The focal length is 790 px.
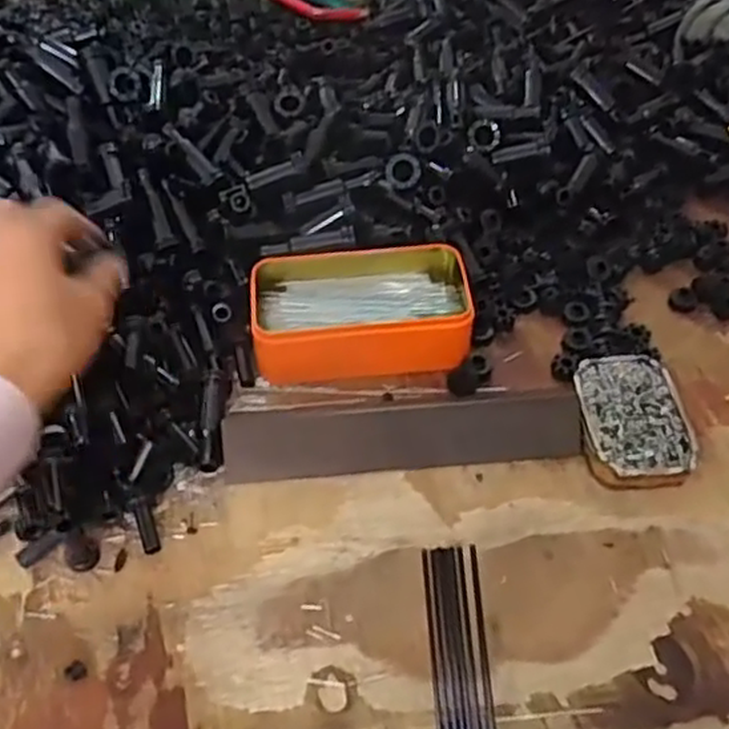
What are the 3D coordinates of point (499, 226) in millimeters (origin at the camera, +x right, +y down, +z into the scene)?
(99, -101, 583)

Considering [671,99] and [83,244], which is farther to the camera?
[671,99]

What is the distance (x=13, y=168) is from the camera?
54.3 centimetres

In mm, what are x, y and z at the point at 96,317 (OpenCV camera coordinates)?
(-137, -24, 400)

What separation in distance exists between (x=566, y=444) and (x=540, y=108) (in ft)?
0.955

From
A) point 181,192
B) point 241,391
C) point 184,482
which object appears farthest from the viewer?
point 181,192

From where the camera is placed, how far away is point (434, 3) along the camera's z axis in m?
0.792

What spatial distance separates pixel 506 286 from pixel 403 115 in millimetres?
166

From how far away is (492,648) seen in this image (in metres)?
0.415

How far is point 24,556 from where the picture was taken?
440 millimetres

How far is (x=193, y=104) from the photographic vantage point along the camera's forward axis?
1.956 feet

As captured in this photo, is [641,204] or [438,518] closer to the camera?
[438,518]

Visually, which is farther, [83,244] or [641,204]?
[641,204]

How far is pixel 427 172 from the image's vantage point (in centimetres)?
57.7

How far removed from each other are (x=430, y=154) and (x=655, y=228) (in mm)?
176

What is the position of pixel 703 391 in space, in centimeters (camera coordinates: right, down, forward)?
(21.7, 1.8, 51.0)

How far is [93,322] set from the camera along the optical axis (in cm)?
39.6

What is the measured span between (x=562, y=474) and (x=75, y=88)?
46.2 cm

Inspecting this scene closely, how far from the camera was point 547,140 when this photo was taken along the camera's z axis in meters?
0.598

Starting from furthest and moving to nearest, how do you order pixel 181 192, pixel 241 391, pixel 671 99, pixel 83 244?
pixel 671 99
pixel 181 192
pixel 241 391
pixel 83 244

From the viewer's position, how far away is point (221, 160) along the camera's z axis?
22.79 inches

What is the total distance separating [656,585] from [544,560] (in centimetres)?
6.0

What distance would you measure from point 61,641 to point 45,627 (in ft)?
0.046
